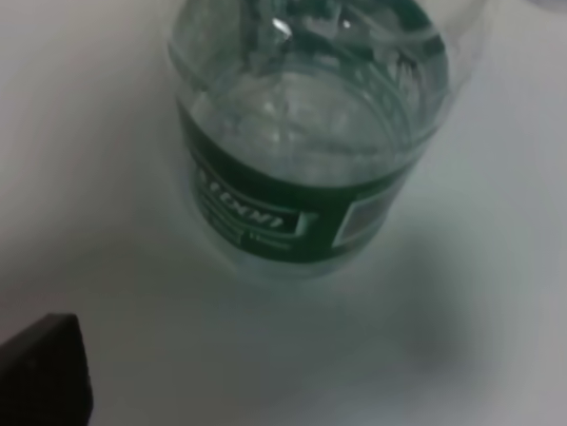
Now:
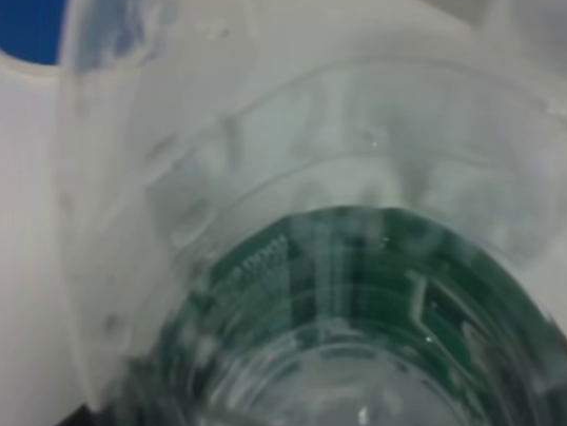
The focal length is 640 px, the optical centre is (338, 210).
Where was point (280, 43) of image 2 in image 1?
out of view
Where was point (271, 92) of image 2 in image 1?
out of view
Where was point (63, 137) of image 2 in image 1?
out of view
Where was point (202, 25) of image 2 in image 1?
out of view
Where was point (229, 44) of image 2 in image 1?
out of view
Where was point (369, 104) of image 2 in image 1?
out of view
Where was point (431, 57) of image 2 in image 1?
out of view
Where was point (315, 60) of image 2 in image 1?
out of view
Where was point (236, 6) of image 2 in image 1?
out of view
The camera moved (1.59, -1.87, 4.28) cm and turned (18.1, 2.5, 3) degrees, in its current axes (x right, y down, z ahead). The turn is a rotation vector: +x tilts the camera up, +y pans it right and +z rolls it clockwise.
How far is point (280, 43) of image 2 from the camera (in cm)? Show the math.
Same point in image 1: out of view, so can't triangulate
Depth ≈ 26.8 cm
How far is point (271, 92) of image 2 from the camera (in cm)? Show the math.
Same point in image 1: out of view, so can't triangulate
Depth ≈ 26.2 cm
